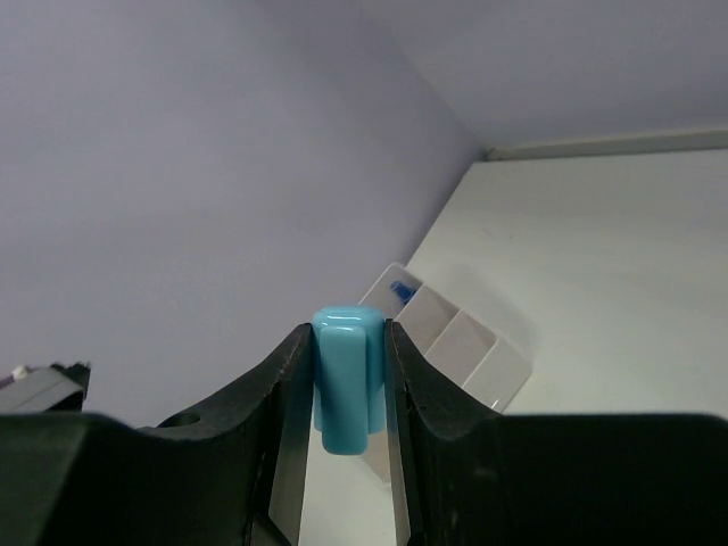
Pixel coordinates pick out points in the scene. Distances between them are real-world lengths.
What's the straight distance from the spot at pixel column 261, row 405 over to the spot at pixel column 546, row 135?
The Euclidean distance from the spot at pixel column 261, row 405 to the spot at pixel column 546, row 135 measures 27.9 inches.
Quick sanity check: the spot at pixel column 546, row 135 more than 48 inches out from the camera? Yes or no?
No.
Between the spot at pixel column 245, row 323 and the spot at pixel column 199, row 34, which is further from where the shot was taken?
Comparing how far the spot at pixel column 199, row 34 and the spot at pixel column 245, row 323 are from the camera, the farther is the spot at pixel column 245, row 323.
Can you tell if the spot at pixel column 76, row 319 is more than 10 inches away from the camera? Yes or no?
Yes.
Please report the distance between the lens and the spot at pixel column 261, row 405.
The depth at the spot at pixel column 261, row 405 is 3.3 inches.
